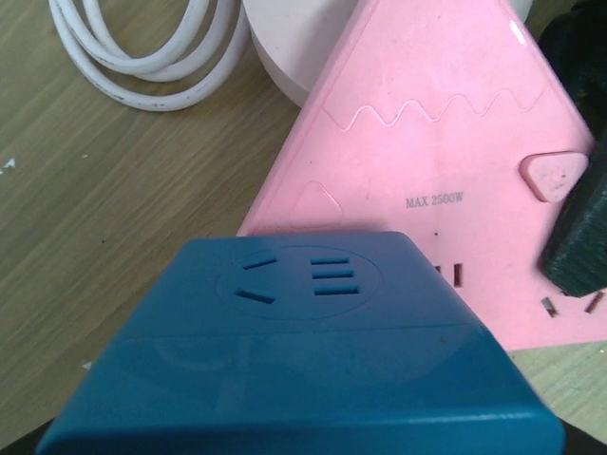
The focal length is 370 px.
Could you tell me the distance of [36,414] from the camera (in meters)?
0.180

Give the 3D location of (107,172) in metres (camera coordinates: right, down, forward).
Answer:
(-0.099, -0.028, 0.187)

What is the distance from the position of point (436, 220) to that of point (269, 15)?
8.4 cm

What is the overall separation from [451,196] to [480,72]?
0.032m

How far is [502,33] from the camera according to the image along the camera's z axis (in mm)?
91

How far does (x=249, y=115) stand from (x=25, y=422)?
0.612 feet

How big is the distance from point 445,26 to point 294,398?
3.59 inches

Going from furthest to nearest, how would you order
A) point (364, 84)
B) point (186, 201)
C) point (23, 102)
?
point (23, 102), point (186, 201), point (364, 84)

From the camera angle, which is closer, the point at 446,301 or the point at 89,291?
the point at 446,301

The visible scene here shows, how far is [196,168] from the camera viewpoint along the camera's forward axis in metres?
0.180

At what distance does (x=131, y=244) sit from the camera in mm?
181

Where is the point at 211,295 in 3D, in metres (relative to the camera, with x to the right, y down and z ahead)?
(-0.016, 0.012, 0.064)

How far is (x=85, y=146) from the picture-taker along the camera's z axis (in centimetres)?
19.1

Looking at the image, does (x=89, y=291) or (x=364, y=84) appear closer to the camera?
(x=364, y=84)

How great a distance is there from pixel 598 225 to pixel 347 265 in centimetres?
7.0

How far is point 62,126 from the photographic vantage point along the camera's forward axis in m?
0.194

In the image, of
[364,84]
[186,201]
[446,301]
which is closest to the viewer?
[446,301]

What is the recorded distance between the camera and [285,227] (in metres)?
0.104

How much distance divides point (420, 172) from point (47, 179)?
18.9 cm

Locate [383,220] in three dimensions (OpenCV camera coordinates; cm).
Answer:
(2.2, -0.2, 10.3)

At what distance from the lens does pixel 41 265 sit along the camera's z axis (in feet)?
0.616

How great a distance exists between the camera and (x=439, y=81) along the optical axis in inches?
3.74
